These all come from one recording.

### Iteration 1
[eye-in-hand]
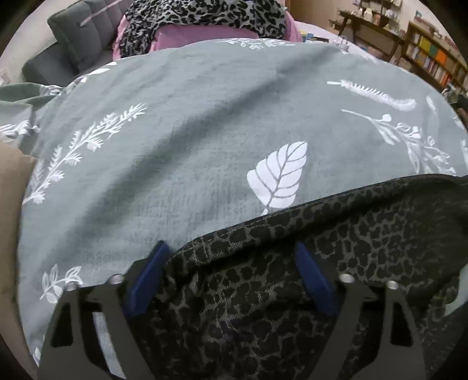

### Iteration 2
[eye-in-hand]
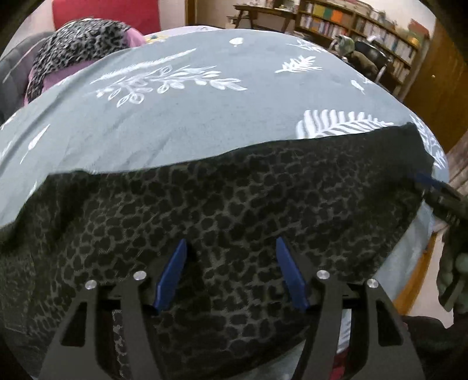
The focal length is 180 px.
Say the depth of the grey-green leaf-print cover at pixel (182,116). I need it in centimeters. Around 22.6 cm.
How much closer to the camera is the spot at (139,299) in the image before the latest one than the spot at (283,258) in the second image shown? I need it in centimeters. 3.8 cm.
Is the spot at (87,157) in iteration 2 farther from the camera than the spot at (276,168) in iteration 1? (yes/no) Yes.
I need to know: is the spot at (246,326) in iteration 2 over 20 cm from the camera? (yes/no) No.
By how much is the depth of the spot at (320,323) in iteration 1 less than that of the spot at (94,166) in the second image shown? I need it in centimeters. 9.4 cm.
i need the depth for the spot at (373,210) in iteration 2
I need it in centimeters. Around 14.5 cm.
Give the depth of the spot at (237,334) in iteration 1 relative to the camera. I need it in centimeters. Around 8.0 cm.
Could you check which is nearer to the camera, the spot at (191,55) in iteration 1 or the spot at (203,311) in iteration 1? The spot at (203,311) in iteration 1.
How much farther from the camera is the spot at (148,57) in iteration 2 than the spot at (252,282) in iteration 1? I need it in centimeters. 26.2 cm.
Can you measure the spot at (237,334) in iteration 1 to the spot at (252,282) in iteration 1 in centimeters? Around 3.4 cm.
